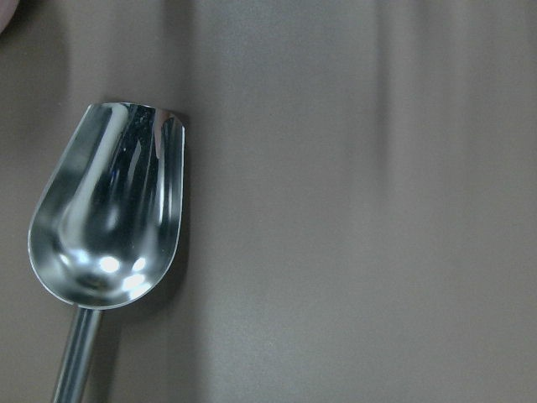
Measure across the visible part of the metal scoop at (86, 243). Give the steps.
Actual size ≈ 9.3 cm
Endpoints: (33, 217), (158, 280)
Size in pixels = √((158 − 33)² + (280 − 217)²) = 140 px
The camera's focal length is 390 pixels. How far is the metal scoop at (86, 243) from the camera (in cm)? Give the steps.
Distance from the camera = focal length × actual size ÷ size in pixels = 390 × 9.3 ÷ 140 = 25.9 cm
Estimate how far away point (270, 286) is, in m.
0.30
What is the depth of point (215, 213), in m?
0.30
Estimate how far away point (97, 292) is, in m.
0.26
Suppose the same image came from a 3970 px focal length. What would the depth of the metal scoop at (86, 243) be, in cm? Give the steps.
Distance from the camera = focal length × actual size ÷ size in pixels = 3970 × 9.3 ÷ 140 = 263.7 cm
